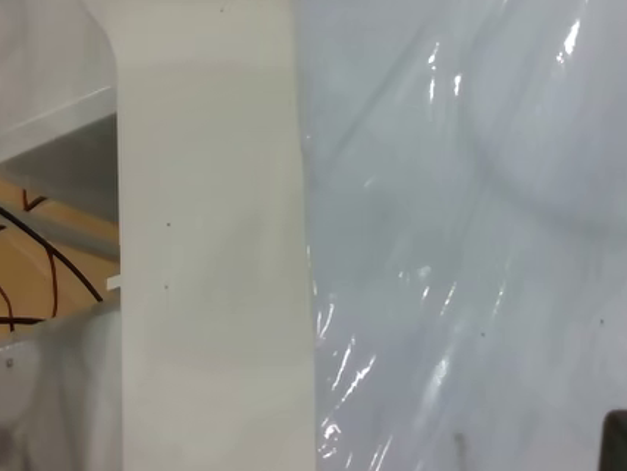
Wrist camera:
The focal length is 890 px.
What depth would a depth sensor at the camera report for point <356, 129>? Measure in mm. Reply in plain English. Approximately 317 mm.
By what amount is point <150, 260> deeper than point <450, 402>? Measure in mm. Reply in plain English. Approximately 84 mm.
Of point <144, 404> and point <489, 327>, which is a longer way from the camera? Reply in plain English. Point <144, 404> is the more distant one.
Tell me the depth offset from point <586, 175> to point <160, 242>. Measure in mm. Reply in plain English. 90 mm farther.
